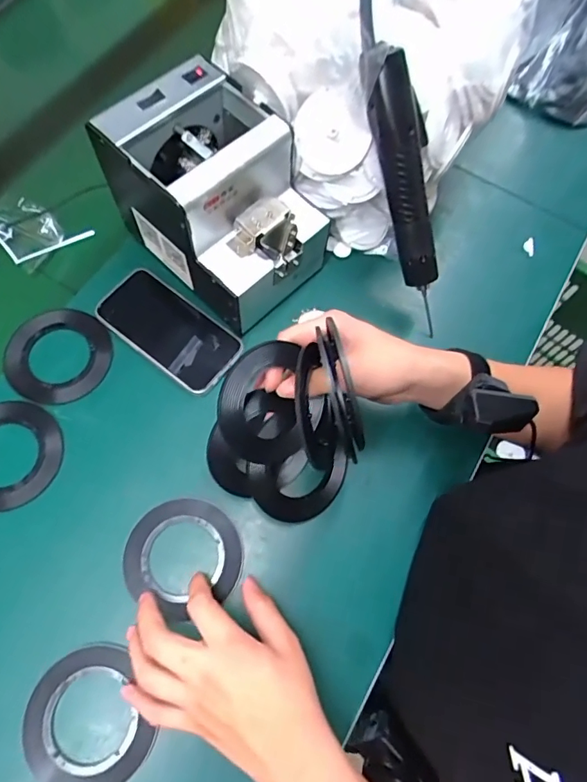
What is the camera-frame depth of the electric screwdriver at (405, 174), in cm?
43.7
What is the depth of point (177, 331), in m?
0.476
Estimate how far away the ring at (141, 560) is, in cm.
41.5
